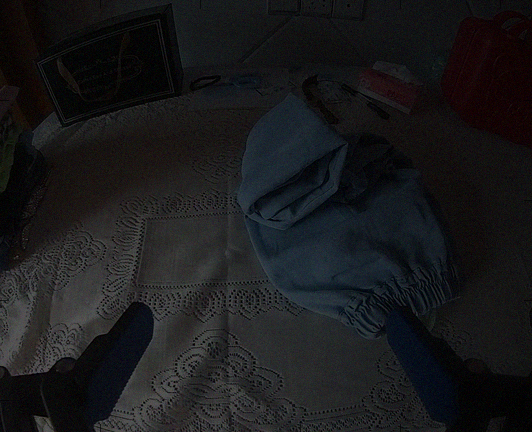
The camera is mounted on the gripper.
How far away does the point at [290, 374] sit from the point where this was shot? 229 millimeters, roughly.
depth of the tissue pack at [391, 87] About 440 millimeters from the camera.
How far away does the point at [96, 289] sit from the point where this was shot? The depth is 273 millimeters.
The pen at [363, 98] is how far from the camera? 479 millimeters.
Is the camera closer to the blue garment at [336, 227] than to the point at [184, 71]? Yes
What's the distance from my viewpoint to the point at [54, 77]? Its depth is about 366 millimeters.
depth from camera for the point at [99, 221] That's 327 millimeters.
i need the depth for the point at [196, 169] 374 millimeters.
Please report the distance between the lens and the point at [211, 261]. It's 295 millimeters away.
